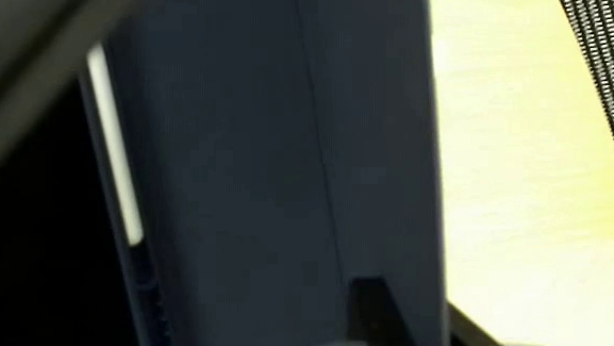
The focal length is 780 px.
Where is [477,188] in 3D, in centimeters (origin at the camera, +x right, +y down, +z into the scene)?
(9.1, 0.9, 42.8)

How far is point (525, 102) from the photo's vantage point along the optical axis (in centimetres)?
47.3

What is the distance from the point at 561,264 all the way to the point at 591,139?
0.096 metres

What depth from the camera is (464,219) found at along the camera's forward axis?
0.416 metres

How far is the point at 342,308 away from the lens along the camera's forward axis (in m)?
0.174

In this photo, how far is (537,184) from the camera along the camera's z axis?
0.480 meters

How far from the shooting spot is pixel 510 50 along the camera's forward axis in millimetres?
465

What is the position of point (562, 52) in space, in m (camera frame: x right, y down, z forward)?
(0.162, -0.075, 0.519)

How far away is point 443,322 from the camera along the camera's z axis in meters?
0.141

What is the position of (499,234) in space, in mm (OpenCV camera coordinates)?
(107, 35, 441)

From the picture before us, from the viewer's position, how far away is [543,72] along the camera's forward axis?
49.6 centimetres

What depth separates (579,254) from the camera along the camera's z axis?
0.517 m

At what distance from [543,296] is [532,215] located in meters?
0.050

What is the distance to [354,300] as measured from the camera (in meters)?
0.161
